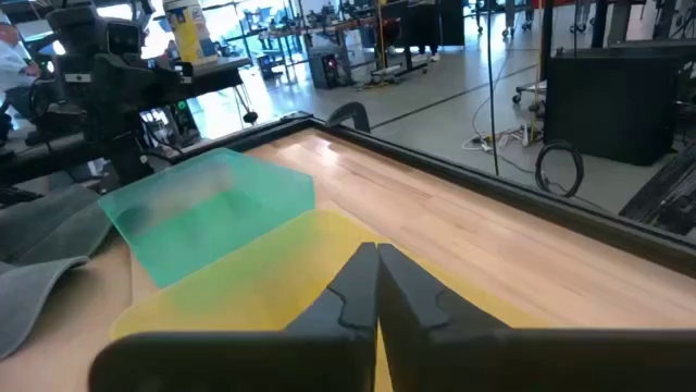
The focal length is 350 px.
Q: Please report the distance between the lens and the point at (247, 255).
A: ~40 cm
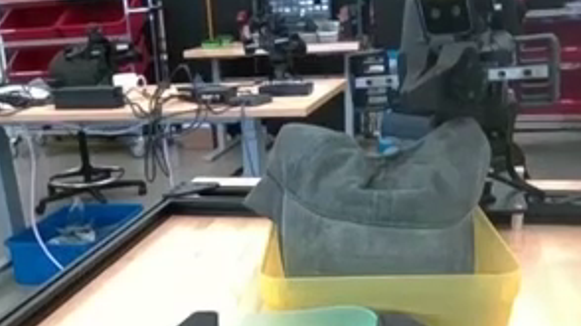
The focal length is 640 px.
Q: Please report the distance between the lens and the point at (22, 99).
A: ~255 cm
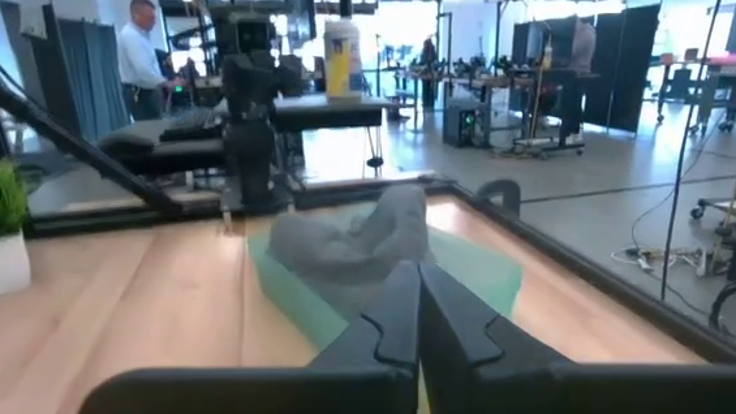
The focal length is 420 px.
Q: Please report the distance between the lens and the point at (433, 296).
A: ~8 cm
